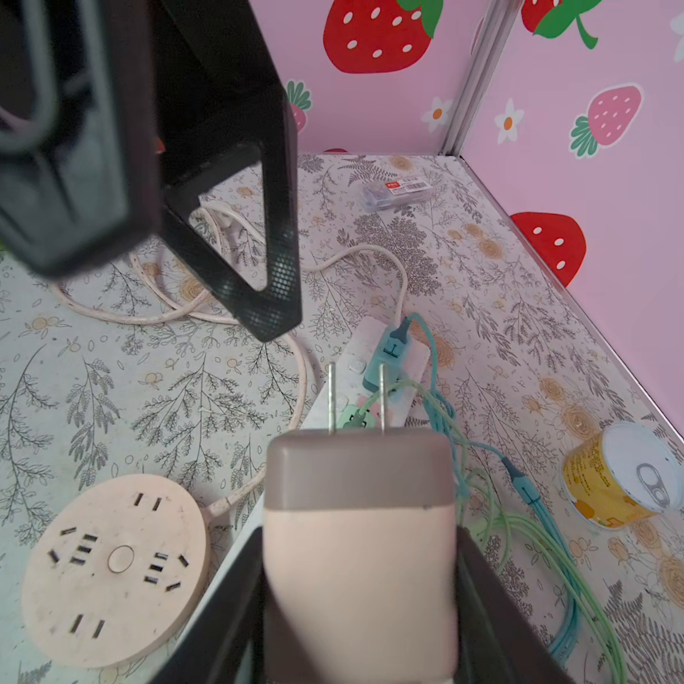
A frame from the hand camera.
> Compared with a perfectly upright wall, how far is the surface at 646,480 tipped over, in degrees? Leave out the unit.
89
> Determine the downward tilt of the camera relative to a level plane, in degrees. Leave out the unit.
52
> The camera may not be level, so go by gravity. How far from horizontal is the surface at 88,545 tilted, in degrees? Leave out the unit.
2
